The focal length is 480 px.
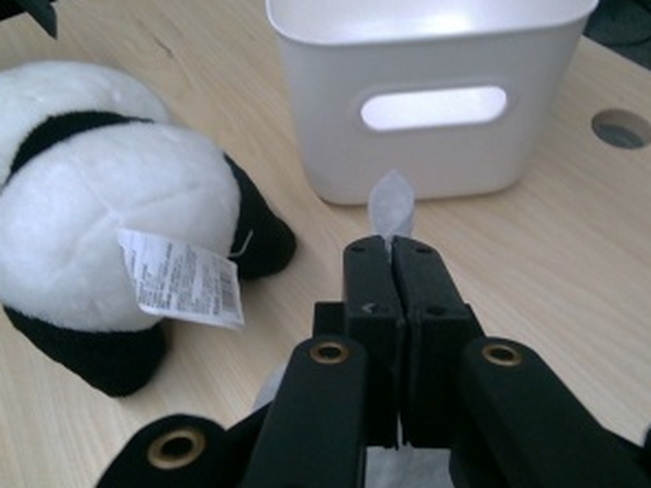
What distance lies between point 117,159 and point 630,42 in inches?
73.01

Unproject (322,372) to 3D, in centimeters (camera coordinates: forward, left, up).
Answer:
(6.6, 0.0, -1.8)

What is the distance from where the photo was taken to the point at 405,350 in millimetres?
80

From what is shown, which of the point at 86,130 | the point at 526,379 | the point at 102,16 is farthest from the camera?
the point at 102,16

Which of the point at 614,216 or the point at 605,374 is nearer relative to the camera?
the point at 605,374

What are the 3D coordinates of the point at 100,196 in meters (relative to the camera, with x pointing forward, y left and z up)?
(0.225, 0.105, 0.022)

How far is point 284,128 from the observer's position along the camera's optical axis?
422mm

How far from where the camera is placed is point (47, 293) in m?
0.224

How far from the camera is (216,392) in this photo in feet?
0.968

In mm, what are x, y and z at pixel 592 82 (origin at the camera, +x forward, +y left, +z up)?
(427, -245, 148)

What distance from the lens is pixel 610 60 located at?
0.443 meters

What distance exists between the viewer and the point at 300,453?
0.052m

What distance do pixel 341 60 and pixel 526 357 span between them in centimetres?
21.1

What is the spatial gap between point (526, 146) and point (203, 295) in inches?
8.93

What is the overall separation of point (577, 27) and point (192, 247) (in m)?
0.223

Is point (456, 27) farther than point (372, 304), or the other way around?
point (456, 27)

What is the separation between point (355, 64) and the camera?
0.813ft

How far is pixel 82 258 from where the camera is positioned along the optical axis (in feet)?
0.730

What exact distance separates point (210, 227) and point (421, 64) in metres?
0.138

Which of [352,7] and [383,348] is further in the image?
[352,7]

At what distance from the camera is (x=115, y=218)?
8.81 inches

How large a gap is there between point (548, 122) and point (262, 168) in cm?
24.6

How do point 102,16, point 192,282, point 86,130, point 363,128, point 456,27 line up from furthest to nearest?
1. point 102,16
2. point 456,27
3. point 363,128
4. point 86,130
5. point 192,282
